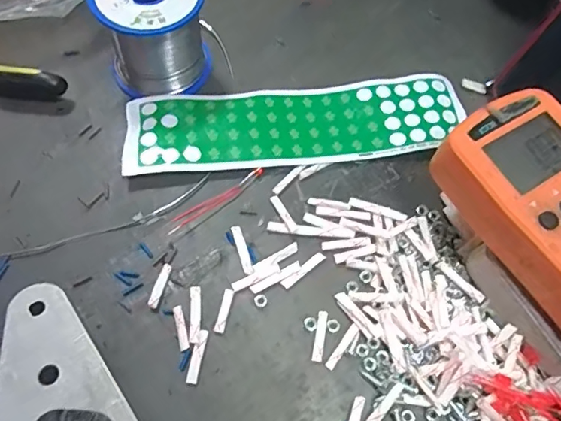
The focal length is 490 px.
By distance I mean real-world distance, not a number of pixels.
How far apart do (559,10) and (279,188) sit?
0.658 feet

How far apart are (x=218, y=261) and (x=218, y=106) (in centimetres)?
10.7

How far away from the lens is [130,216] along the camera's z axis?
0.29 meters

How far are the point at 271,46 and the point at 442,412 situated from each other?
261mm

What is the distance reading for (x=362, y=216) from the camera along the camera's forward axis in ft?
0.97

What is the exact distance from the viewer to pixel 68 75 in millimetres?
342

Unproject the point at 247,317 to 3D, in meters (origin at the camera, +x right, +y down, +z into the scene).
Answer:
(-0.018, 0.058, 0.267)

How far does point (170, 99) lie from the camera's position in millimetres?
323

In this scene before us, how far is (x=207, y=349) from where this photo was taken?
257 mm

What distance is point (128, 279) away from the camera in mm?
274

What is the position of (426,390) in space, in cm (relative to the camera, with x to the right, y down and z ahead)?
(7.4, 9.1, 24.9)

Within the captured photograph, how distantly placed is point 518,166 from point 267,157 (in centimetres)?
14.3

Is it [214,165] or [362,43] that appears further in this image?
[362,43]

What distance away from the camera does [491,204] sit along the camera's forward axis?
0.23 meters

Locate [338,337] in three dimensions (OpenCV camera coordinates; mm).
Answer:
(31, 68, 263)

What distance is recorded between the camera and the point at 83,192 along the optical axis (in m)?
0.29

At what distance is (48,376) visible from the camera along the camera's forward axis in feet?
0.77

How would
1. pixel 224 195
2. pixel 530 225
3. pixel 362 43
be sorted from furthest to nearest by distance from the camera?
pixel 362 43 > pixel 224 195 > pixel 530 225

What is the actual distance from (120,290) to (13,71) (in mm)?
159

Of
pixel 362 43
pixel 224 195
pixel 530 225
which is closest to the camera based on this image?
pixel 530 225

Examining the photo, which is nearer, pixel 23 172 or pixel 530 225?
pixel 530 225

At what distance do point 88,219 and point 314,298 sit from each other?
140 mm

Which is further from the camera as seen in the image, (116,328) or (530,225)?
(116,328)
